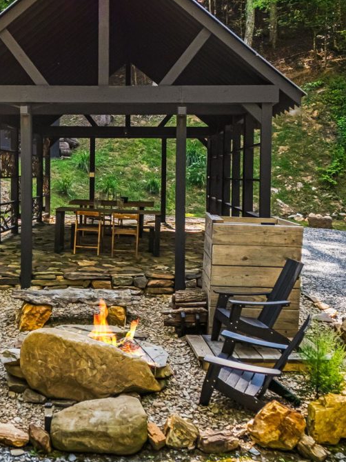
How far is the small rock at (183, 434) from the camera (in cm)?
295.9
